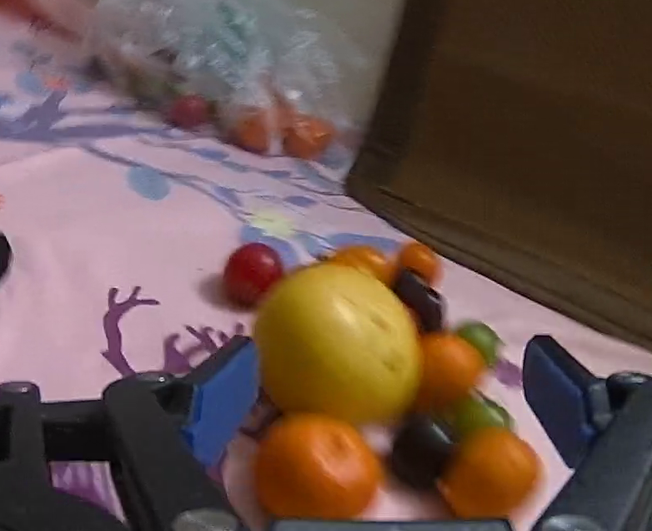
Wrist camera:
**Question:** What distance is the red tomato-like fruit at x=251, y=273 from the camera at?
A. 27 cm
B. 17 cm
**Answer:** A

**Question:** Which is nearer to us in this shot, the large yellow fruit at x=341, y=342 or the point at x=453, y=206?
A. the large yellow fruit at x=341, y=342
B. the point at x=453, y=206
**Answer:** A

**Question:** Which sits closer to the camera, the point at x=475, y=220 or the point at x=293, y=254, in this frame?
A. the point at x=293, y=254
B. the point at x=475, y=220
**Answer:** A

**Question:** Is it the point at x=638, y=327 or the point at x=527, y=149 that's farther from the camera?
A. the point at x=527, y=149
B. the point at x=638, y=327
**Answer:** A

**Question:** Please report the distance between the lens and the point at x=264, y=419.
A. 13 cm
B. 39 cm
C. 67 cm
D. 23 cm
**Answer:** D

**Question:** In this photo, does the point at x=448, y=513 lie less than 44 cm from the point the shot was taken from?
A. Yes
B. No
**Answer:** A

